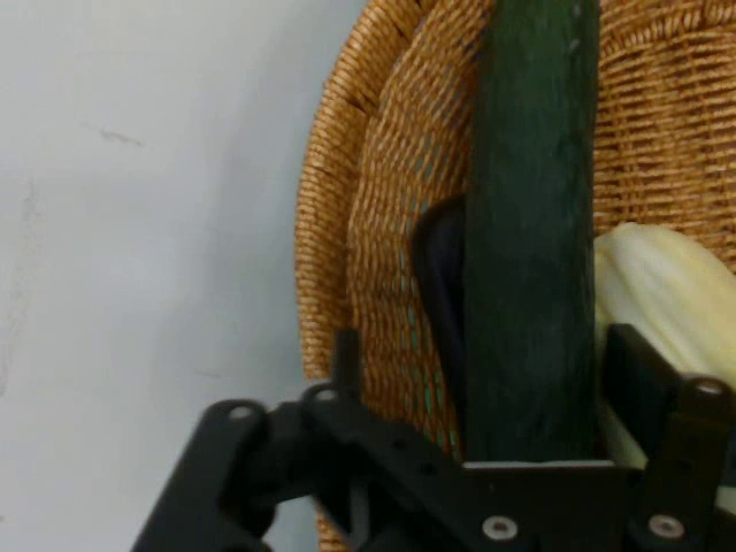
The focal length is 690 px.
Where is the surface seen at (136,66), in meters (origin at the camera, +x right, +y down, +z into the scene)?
(-0.097, -0.087, 0.293)

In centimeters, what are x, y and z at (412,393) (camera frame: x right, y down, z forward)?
(1.5, 4.2, 24.2)

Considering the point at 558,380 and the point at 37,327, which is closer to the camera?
the point at 558,380

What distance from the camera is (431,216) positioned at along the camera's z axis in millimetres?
245

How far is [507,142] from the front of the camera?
21.0cm

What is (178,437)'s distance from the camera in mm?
281

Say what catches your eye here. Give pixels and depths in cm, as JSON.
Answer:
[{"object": "dark green cucumber", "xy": [530, 230], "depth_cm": 20.0}]

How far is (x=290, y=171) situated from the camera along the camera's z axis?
0.29m

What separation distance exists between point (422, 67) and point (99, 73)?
0.14 metres

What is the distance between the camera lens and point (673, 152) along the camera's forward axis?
25.0 cm

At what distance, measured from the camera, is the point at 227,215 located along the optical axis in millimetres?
289

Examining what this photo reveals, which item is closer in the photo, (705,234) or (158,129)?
(705,234)

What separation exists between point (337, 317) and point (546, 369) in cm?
6.7

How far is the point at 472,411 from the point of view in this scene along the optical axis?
199 millimetres

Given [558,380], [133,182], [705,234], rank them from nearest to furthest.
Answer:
[558,380]
[705,234]
[133,182]

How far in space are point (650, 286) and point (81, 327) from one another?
0.21 meters

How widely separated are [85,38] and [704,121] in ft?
0.80

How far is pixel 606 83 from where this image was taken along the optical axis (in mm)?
264
